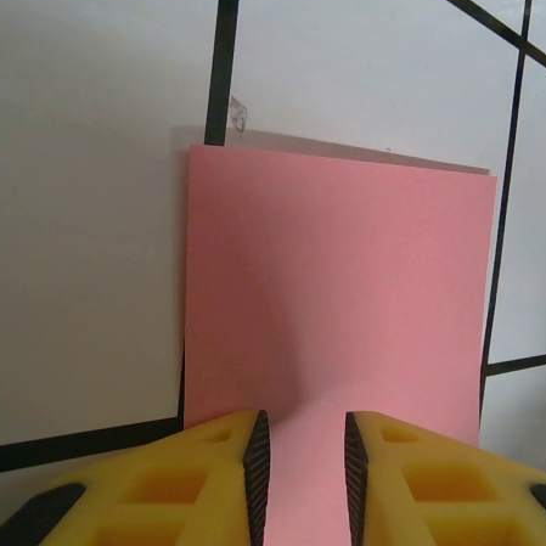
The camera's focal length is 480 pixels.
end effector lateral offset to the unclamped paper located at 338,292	Right 0.3in
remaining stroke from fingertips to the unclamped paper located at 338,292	0.9in
